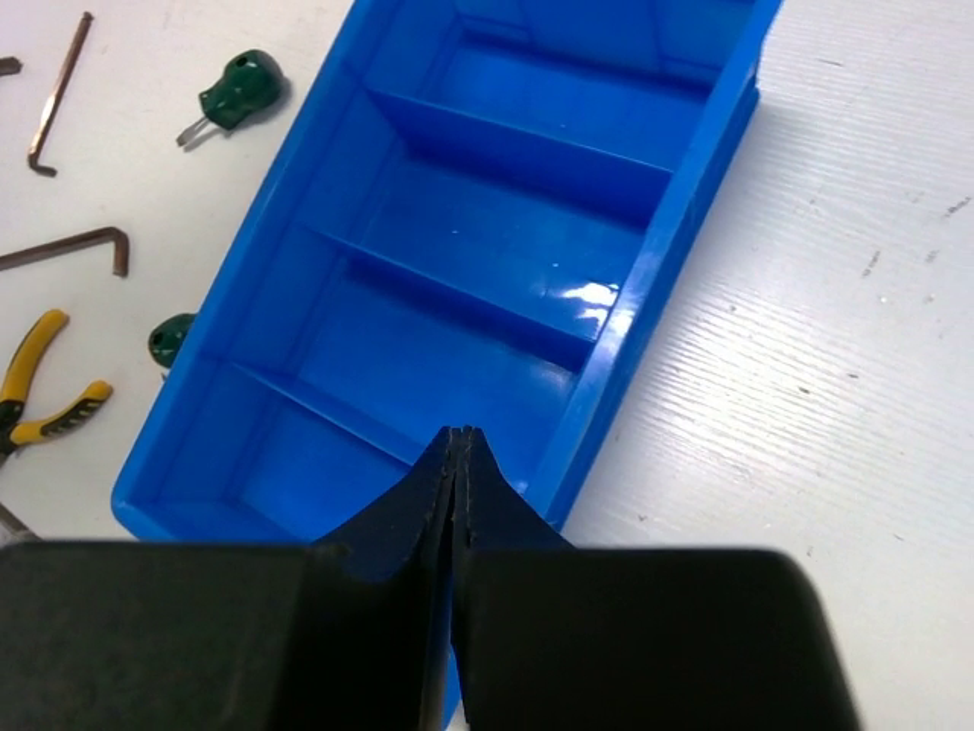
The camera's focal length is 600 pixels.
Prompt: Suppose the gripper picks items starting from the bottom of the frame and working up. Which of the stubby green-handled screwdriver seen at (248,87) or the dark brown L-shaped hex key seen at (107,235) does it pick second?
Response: the stubby green-handled screwdriver

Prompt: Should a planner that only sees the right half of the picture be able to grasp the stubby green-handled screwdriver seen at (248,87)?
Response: no

